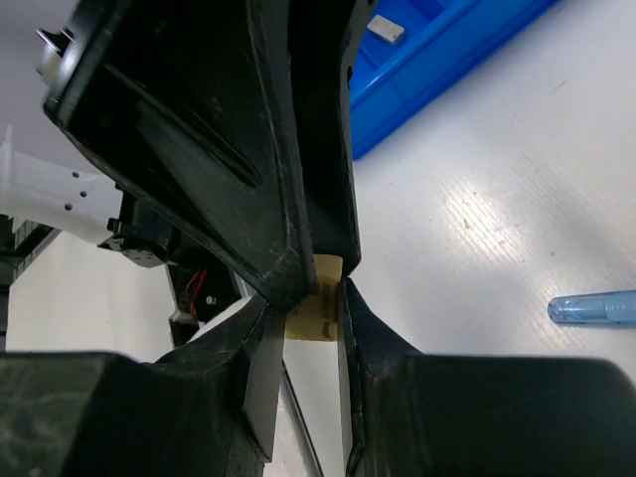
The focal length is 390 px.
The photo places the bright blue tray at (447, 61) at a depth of 0.388 metres.
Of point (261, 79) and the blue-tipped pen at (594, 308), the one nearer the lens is point (261, 79).
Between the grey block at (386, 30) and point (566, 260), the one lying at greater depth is the grey block at (386, 30).
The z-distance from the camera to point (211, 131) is 0.107 metres.
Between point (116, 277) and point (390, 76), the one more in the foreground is point (390, 76).
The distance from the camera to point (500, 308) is 0.328 metres.
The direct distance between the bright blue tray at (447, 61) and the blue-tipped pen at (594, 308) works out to 0.262 metres.
